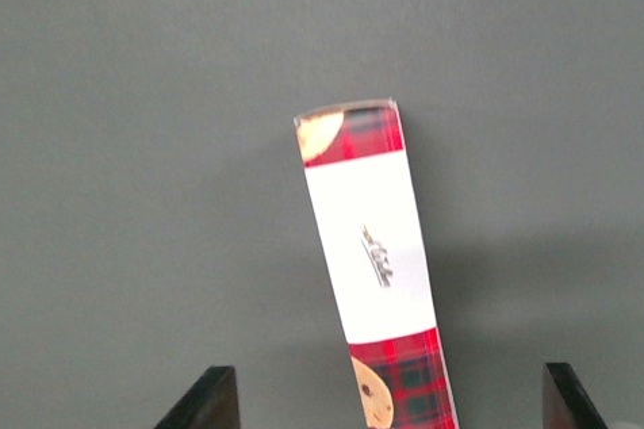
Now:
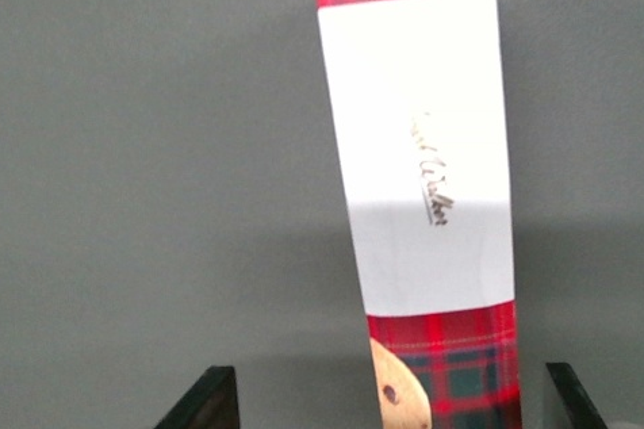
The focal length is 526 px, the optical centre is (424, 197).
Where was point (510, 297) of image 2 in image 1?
[433, 325]
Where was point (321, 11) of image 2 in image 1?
[306, 169]
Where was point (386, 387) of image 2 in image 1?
[363, 386]
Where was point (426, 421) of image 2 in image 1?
[389, 405]
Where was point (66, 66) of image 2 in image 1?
[127, 184]
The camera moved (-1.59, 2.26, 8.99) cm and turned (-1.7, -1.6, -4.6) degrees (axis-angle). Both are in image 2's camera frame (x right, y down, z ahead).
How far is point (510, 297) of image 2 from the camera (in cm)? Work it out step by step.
In image 1: (433, 325)
Lens distortion: small
Corrected for the turn = (433, 325) rotated by (1.7, 1.6, 4.6) degrees = (438, 310)
Shift in x = 438 - 510 = -72 px
Pixels from centre = 438 - 424 = 14 px
Depth = (focal length * move right - pixels from centre * move ahead) / shift = (526 * (-1.59) - 14 * 8.99) / (-72) = (-836.34 - 125.86) / (-72) = -962.2 / (-72) = 13.4 cm
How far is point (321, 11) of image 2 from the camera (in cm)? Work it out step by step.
In image 1: (306, 169)
Lens distortion: small
Corrected for the turn = (306, 169) rotated by (1.7, 1.6, 4.6) degrees = (324, 145)
Shift in y = 145 - 11 = 134 px
Pixels from centre = 145 - 197 = -52 px
Depth = (focal length * move down - pixels from centre * move ahead) / shift = (526 * 2.26 - (-52) * 8.99) / 134 = (1188.76 - (-467.48)) / 134 = 1656.24 / 134 = 12.4 cm
